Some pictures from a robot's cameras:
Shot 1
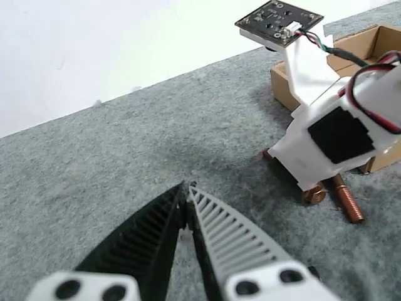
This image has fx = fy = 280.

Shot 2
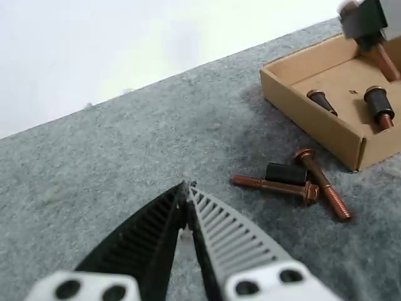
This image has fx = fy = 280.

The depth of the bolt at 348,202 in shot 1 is 217 mm.
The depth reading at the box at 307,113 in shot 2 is 272 mm.
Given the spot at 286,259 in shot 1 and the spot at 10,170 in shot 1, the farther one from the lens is the spot at 10,170 in shot 1.
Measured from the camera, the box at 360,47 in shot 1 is 350 mm away.
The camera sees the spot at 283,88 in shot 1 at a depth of 316 mm.
